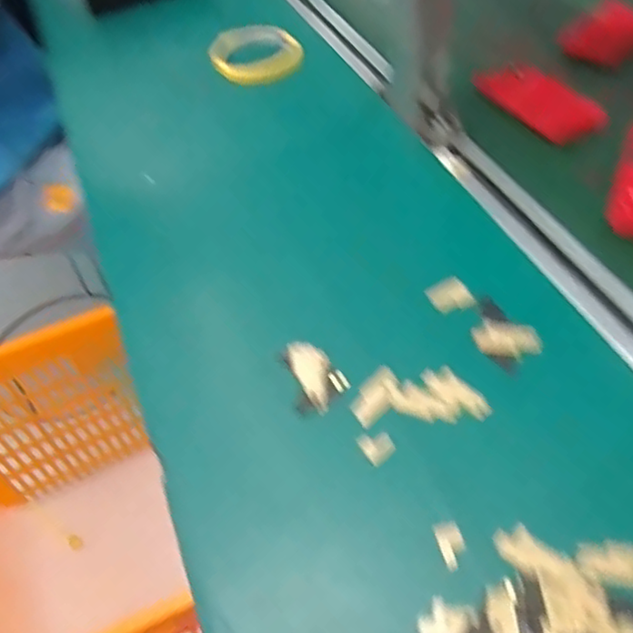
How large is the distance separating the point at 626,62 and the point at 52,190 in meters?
0.735

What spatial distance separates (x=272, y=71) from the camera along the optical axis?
694 millimetres

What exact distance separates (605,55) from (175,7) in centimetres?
55.1

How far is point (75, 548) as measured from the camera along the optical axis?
1.080m

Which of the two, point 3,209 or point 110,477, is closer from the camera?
point 3,209

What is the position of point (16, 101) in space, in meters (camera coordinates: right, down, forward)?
(-0.411, -0.295, 0.890)

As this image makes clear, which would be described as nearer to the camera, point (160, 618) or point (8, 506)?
point (160, 618)

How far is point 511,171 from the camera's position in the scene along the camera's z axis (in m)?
0.589

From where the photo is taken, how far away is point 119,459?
46.41 inches

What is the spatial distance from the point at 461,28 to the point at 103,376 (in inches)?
29.19

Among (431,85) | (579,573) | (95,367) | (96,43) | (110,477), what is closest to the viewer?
(579,573)

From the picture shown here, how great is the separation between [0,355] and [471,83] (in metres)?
0.722

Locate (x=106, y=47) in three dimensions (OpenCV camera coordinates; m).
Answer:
(-0.282, -0.361, 0.871)

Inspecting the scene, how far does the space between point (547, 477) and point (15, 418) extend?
2.674ft

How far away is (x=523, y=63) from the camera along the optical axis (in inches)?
24.95

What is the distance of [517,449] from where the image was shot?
54.5 cm

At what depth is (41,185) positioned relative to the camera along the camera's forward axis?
0.901 metres

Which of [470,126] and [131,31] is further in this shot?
[131,31]

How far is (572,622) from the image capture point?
32.2cm

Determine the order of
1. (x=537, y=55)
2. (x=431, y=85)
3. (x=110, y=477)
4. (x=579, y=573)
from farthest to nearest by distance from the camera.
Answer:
1. (x=110, y=477)
2. (x=537, y=55)
3. (x=431, y=85)
4. (x=579, y=573)

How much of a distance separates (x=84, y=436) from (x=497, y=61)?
87.8cm

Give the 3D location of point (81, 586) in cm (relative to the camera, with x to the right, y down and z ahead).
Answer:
(-38.4, 44.1, 105.9)

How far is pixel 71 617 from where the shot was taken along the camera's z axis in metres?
1.036
